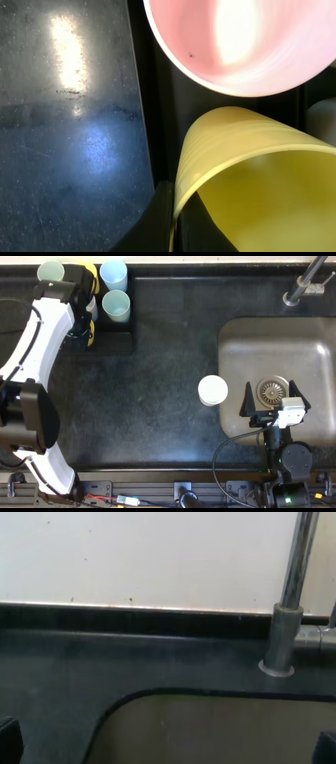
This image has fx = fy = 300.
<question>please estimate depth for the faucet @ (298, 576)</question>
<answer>It's roughly 373 mm from the lens.</answer>
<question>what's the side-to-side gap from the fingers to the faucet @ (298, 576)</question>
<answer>It comes to 156 mm right.</answer>
